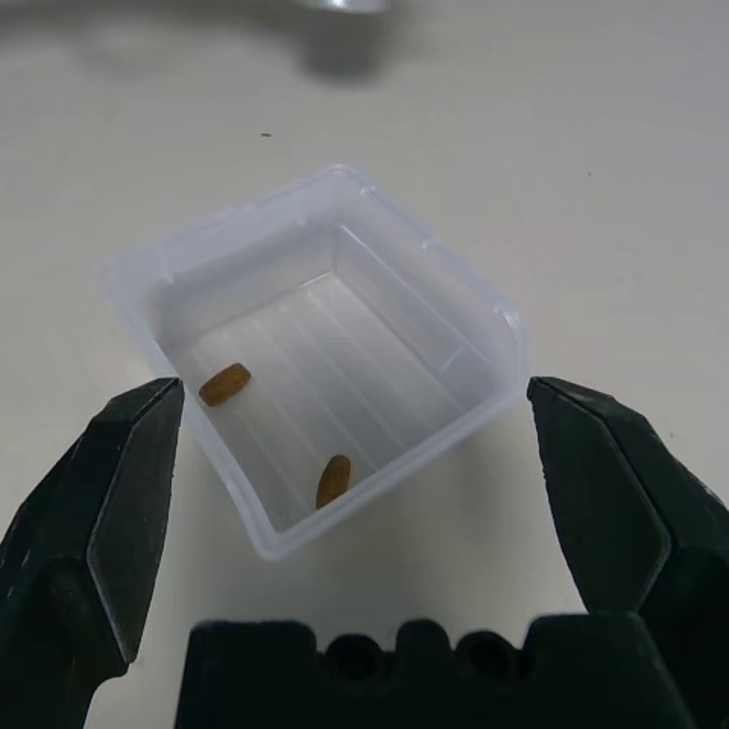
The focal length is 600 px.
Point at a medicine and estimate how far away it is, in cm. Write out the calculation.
Pixel: (231, 380)
Edge pixels: (203, 401), (246, 369)
Apparent size = √((246 − 203)² + (401 − 369)²) = 54 px
Real size ≈ 1.6 cm
Depth = focal length × real size ÷ apparent size = 600 × 1.6 ÷ 54 = 17.8 cm
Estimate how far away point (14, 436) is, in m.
0.186
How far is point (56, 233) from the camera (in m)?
0.240
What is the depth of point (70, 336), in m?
0.211
